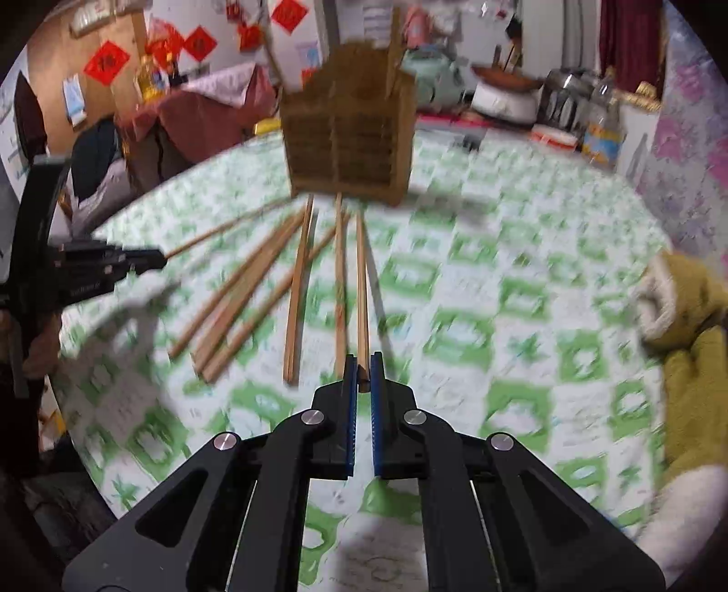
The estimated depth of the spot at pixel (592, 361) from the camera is 0.141 metres.
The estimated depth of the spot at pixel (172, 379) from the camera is 0.150 metres.
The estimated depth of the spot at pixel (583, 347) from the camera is 0.150 metres.
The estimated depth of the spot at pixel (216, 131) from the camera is 1.381 metres.
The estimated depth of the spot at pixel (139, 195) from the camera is 1.188 metres.
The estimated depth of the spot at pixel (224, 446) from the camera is 0.055 metres.
